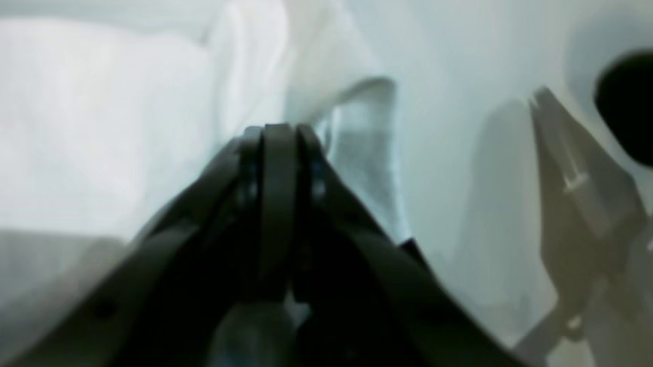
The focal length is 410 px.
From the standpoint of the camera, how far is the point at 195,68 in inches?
4.90

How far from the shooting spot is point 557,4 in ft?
0.679

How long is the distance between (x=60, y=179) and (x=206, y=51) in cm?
5.8

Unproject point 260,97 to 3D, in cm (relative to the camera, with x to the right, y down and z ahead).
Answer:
(-2.1, -2.8, 12.9)

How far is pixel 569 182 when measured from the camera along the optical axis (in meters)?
0.200

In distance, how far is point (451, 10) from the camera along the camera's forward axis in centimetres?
17.6

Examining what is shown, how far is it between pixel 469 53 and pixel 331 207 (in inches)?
4.74

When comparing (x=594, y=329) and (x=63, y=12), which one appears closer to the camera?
(x=63, y=12)

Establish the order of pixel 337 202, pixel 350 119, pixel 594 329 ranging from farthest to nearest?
pixel 594 329 → pixel 350 119 → pixel 337 202

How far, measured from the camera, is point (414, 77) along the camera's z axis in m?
0.165

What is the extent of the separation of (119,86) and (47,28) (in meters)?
0.025

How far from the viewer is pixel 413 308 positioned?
2.63 inches

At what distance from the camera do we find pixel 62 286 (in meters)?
0.105

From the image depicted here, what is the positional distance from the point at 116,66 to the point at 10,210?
0.050 metres

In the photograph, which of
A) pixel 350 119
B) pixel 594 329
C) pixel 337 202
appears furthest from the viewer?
pixel 594 329

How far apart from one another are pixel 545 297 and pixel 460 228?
0.179 ft

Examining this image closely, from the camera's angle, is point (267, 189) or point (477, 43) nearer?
point (267, 189)

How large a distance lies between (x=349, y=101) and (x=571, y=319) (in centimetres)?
14.4

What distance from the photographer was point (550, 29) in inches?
8.00

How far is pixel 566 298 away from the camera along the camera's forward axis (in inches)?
7.64

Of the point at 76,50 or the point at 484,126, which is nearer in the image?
the point at 76,50

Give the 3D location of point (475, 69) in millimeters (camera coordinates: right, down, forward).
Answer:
(62, -48, 179)

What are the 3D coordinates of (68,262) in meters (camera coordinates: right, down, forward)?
(-0.072, 0.022, 0.106)
